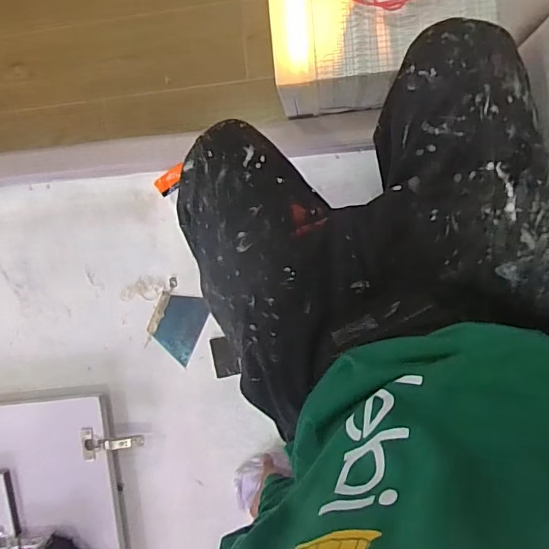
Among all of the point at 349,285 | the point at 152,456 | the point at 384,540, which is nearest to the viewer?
the point at 384,540

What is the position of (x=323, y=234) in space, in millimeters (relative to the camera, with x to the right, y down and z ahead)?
(60, -49, 586)

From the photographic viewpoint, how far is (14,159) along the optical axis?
0.94 meters

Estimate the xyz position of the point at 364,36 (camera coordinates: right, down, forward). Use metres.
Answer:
(0.124, -0.327, 0.662)

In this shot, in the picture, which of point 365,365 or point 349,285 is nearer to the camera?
point 365,365

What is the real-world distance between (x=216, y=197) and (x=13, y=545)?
799 mm

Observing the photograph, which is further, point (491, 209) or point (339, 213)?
point (339, 213)

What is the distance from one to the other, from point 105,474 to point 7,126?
3.179 feet

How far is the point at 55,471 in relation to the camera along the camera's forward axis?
35.63 inches

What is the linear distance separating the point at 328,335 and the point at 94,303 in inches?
21.96

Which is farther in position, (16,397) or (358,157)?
(16,397)

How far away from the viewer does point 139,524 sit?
94.3 centimetres

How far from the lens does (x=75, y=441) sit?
90.4 centimetres

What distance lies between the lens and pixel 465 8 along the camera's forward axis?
0.65 metres

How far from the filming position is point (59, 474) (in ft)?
2.96

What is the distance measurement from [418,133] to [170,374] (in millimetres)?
639

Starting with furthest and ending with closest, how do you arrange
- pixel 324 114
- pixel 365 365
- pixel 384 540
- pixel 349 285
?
pixel 324 114, pixel 349 285, pixel 365 365, pixel 384 540

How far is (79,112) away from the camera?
52.20 inches

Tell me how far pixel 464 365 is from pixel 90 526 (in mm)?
812

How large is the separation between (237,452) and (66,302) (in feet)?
1.47

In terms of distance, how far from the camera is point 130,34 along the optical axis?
128.3 cm

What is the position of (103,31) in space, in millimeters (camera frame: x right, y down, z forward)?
(-455, -648, 1281)

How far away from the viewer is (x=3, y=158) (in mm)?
934
